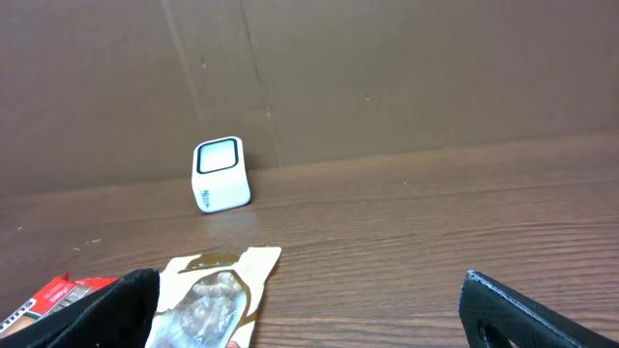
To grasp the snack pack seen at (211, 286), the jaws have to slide left.
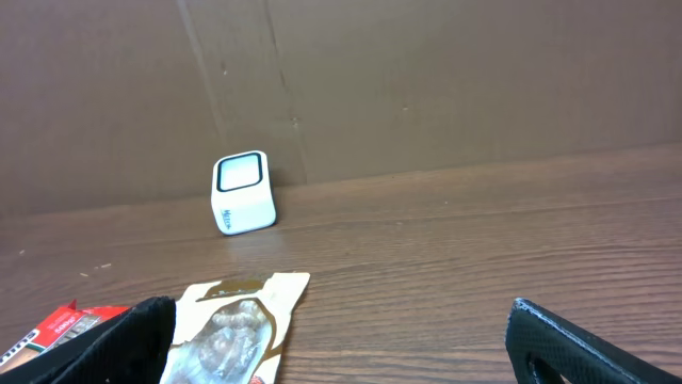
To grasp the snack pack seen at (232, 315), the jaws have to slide left.
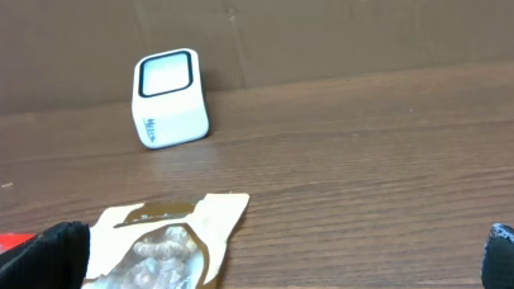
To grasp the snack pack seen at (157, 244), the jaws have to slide left.
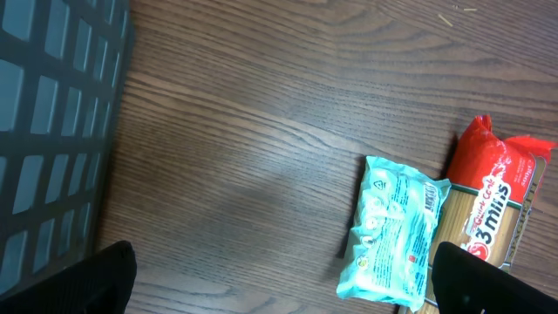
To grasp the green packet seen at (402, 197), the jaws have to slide right.
